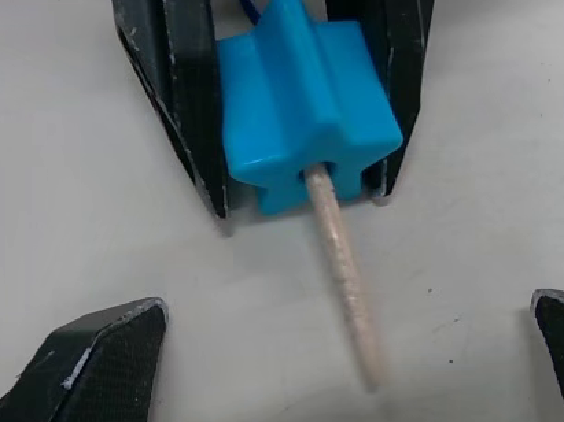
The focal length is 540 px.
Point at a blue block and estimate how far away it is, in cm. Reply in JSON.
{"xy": [306, 104], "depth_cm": 9.2}
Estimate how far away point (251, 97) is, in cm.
9.9
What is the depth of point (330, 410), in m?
0.102
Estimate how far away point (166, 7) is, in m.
0.090
